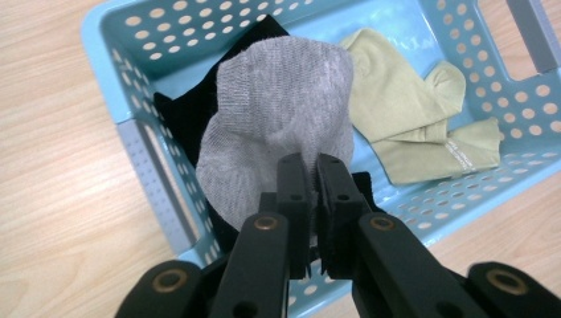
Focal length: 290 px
What's the depth to the yellow-green sock @ (x=410, y=113)? -> Approximately 26.2 cm
Which has the lower depth value, the surface at (x=332, y=248) or the grey sock @ (x=278, y=126)? -> The surface at (x=332, y=248)
Looking at this photo, is the surface at (x=148, y=139) farther from the camera than the black garment @ (x=181, y=113)? -> No
